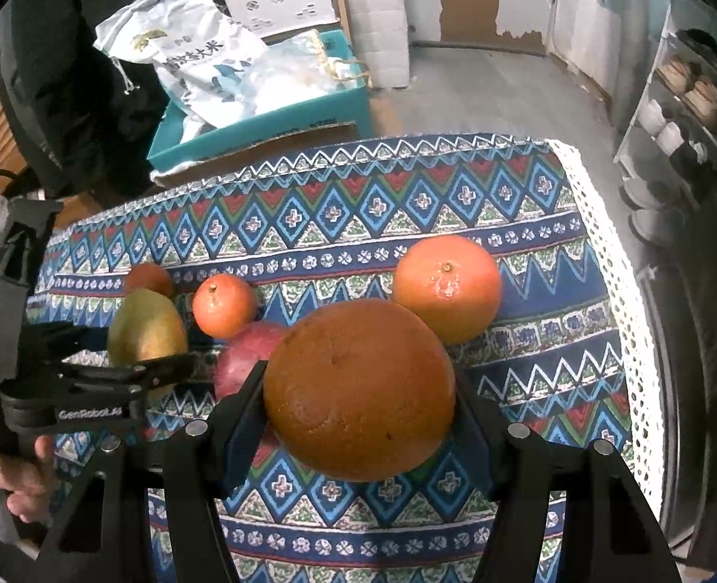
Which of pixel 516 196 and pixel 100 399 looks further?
pixel 516 196

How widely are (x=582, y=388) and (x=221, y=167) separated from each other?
1.650 feet

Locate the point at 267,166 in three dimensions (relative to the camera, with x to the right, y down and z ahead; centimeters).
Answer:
(-8.2, -11.3, 25.9)

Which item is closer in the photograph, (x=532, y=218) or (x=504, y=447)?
(x=504, y=447)

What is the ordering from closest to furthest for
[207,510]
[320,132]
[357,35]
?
[207,510] < [320,132] < [357,35]

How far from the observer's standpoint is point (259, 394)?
0.093m

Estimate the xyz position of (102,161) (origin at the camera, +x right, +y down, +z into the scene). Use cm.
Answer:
(-53.7, -27.1, 44.8)

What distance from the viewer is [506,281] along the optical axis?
7.97 inches

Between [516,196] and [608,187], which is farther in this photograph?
[608,187]

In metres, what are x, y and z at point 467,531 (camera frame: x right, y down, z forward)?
(0.066, 0.144, 0.139)

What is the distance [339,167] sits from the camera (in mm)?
250

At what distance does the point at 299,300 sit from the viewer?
0.228 meters

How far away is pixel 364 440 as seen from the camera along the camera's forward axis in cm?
7.6

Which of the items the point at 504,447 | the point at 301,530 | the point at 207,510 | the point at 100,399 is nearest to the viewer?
the point at 207,510

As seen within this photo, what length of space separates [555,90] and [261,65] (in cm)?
117.2

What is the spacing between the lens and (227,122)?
0.404 meters

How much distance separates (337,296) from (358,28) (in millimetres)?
935

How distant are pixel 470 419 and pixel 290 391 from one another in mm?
52

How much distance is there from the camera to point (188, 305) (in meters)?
0.240

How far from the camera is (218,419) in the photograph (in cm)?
7.6

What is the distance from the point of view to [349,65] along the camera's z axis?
358mm

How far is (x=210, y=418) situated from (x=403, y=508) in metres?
0.142

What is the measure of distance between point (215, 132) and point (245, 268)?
0.832 feet
